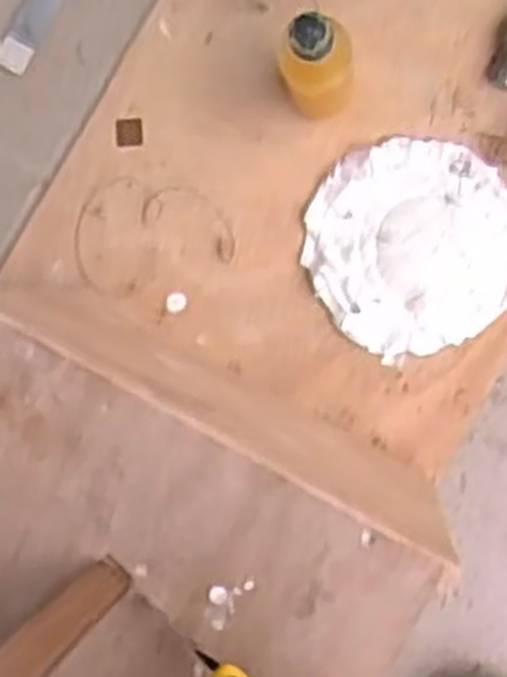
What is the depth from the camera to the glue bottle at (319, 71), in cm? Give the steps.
Edges: (315, 10), (315, 118)
Actual span across the line of sight: about 8.3 cm
Span in pixels = 118 - 10 = 108 px
Focal length: about 1030 px
Distance = focal length * actual span / span in pixels = 1030 * 8.3 / 108 = 79.2 cm
